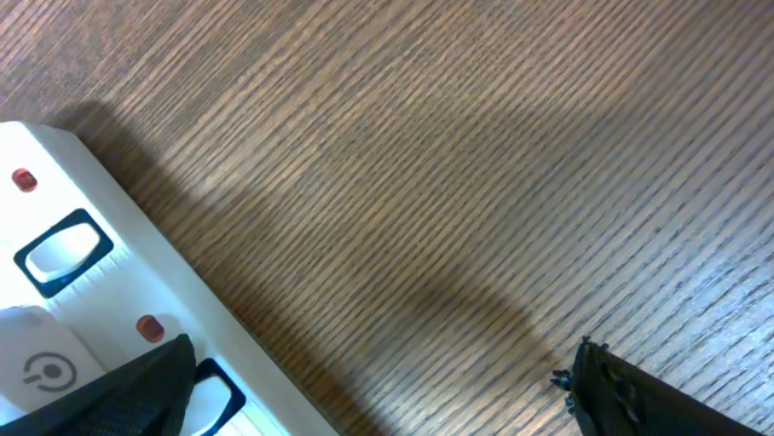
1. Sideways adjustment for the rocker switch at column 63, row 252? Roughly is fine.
3 inches to the left
